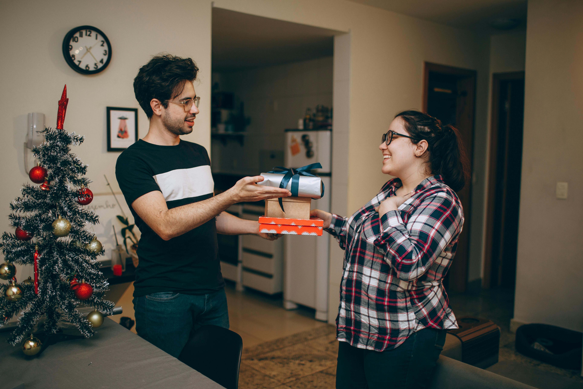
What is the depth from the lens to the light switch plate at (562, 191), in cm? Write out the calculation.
Edges: (561, 181), (561, 199)
Actual span across the view ≈ 13.7 cm
Span in pixels = 199 − 181 = 18 px
Focal length ≈ 430 px
Distance = focal length × actual span / span in pixels = 430 × 13.7 / 18 = 327.3 cm
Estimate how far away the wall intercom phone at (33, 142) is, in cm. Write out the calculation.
Edges: (36, 112), (28, 173)
Actual span across the view ≈ 30.5 cm
Span in pixels = √((36 − 28)² + (173 − 112)²) = 62 px
Distance = focal length × actual span / span in pixels = 430 × 30.5 / 62 = 211.5 cm
